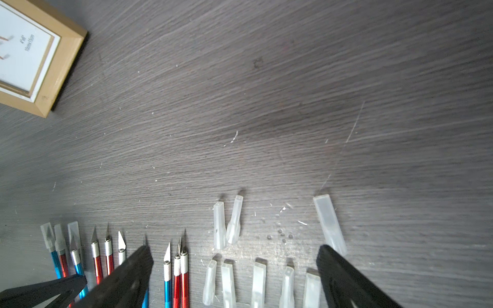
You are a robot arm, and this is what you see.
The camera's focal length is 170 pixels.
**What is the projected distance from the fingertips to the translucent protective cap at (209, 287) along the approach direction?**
0.041 meters in the pointing direction.

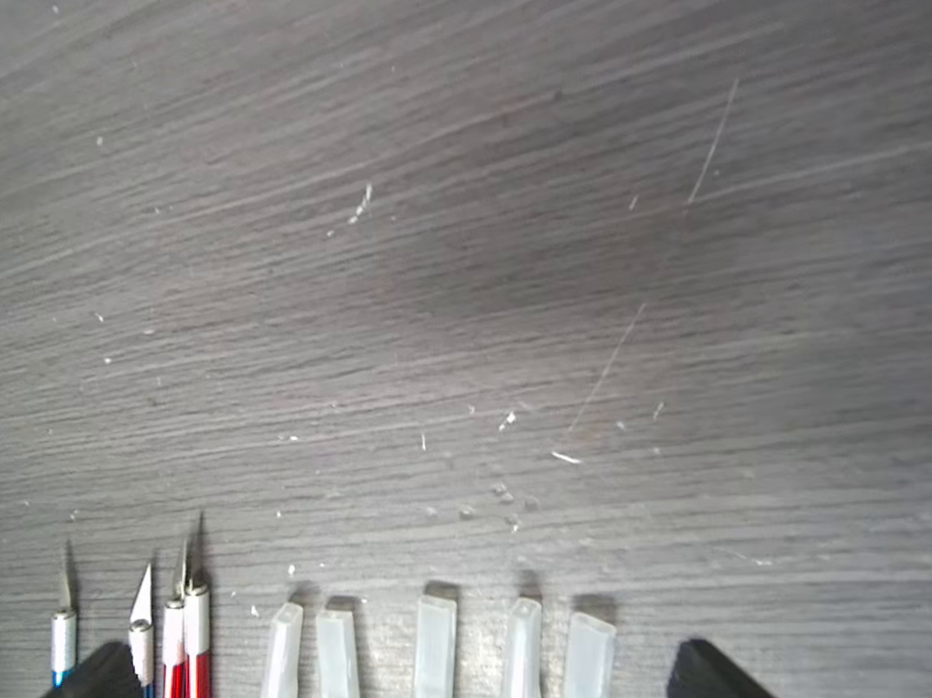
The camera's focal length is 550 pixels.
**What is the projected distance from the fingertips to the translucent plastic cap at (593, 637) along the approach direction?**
0.041 meters in the pointing direction.

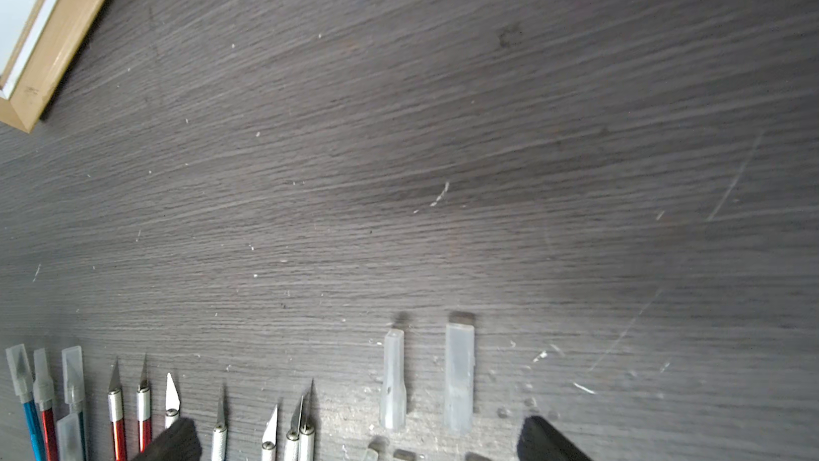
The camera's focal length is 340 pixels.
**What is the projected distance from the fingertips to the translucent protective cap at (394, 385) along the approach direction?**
0.051 meters in the pointing direction.

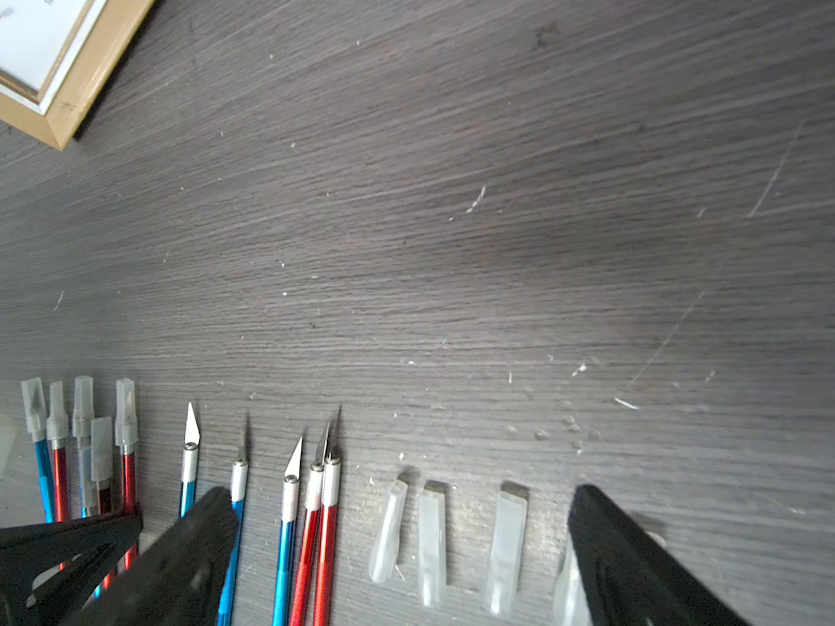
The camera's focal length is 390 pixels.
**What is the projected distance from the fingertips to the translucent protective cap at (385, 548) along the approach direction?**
0.045 meters in the pointing direction.

